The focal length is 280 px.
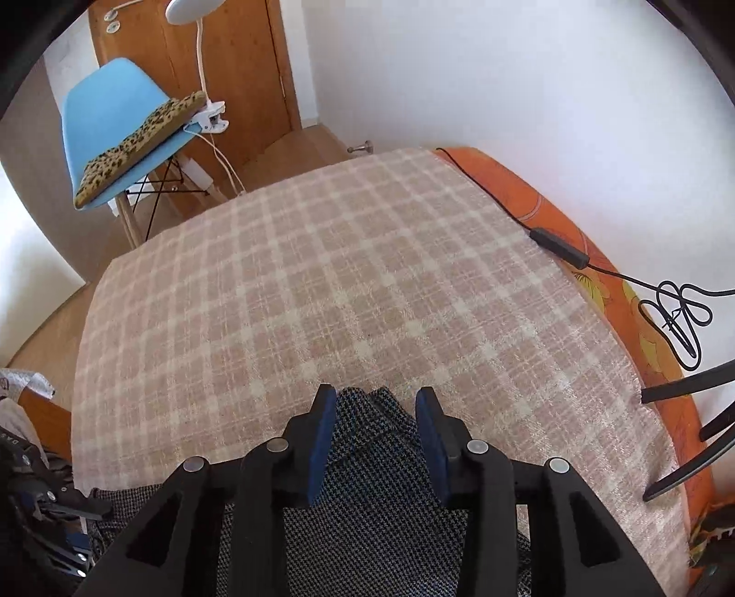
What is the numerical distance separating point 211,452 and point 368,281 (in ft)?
0.588

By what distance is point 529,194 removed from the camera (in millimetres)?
307

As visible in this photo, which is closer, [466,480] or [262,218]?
[466,480]

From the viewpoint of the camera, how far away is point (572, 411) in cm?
15.8

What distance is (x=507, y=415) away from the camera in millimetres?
164

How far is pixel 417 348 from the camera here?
194 millimetres

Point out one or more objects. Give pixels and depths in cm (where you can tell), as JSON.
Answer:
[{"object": "pants", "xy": [367, 527], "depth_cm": 11.1}, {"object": "blue chair", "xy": [120, 123]}]

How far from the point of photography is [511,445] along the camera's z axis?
0.502ft

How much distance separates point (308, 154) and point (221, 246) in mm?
1054

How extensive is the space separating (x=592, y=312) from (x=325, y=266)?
9.66 inches

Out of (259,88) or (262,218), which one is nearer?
(262,218)

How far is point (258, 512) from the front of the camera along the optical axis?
0.163ft

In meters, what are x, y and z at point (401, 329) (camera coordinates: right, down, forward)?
(0.022, 0.009, 0.203)

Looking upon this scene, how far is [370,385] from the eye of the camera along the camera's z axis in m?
0.182

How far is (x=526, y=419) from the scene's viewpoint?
16.1 centimetres

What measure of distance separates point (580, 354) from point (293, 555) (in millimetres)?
240

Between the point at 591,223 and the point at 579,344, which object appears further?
the point at 591,223

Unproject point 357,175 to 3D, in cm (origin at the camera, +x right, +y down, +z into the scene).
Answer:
(-1.7, -17.8, 32.5)
